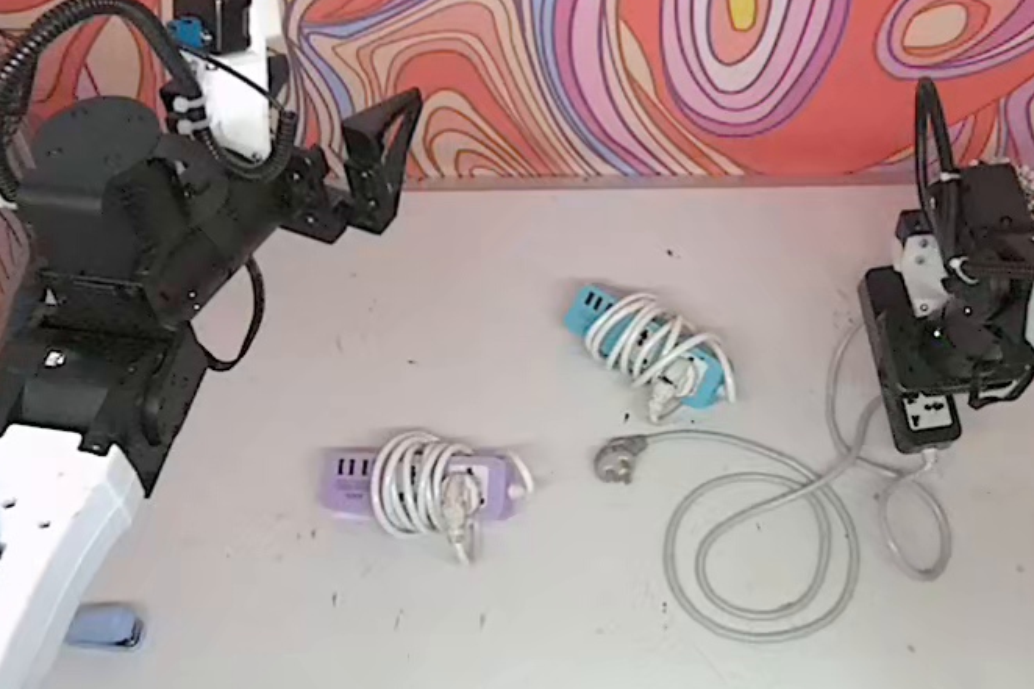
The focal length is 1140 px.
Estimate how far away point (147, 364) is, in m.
0.523
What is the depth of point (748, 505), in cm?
98.7
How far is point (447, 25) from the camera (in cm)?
111.7
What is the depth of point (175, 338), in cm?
54.1
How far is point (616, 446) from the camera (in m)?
0.996
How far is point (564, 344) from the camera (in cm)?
107.2
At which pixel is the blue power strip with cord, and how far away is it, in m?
(678, 369), 0.996 m
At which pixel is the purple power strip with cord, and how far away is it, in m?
(422, 485), 0.919 m
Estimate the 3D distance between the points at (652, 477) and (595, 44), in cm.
43.3
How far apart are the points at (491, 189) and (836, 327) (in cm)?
39.5
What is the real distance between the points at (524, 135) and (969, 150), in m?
0.485
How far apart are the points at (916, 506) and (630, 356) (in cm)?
27.2
